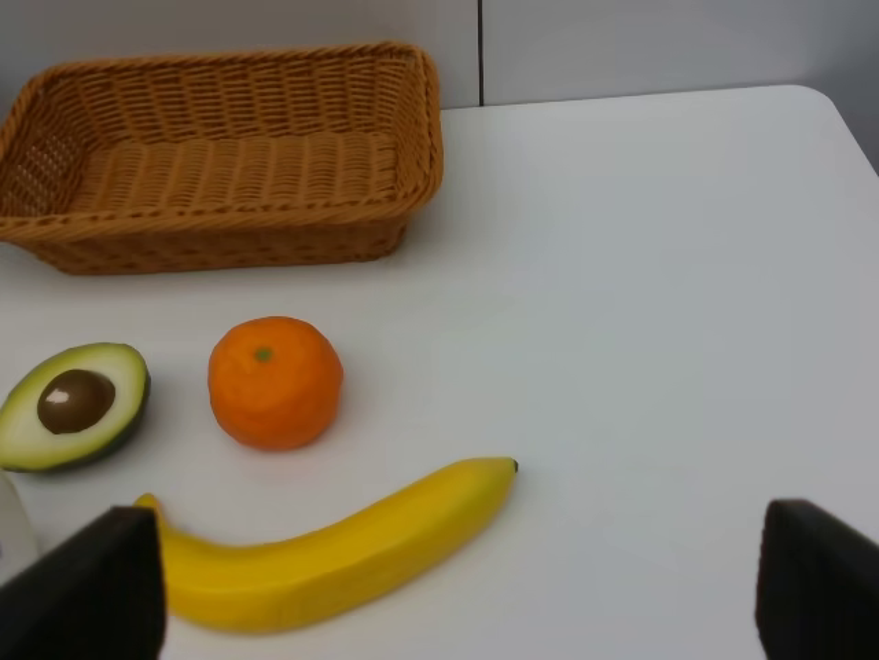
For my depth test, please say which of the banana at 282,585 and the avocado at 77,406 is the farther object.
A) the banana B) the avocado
B)
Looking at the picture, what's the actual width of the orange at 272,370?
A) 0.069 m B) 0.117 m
A)
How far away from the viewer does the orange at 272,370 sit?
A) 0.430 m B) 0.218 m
A)
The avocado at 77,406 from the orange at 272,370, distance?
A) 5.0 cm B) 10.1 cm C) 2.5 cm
B)
